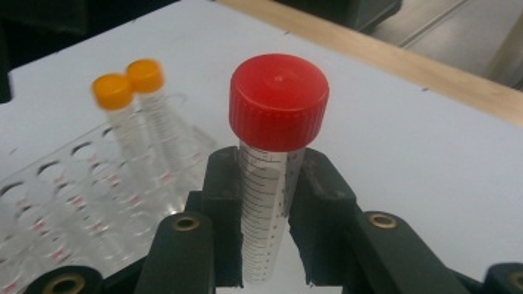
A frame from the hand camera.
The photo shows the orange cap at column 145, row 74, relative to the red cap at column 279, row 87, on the left.
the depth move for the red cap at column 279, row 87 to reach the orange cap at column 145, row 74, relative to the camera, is farther
